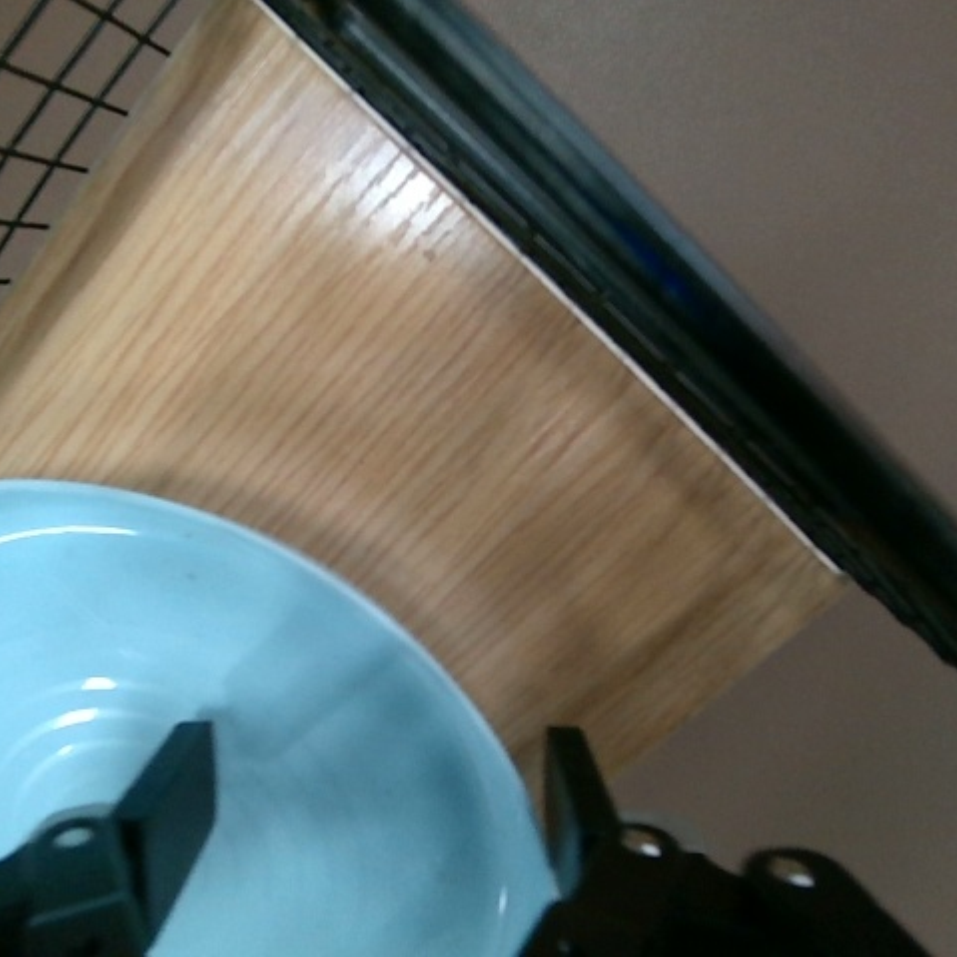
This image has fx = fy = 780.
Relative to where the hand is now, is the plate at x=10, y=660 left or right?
left

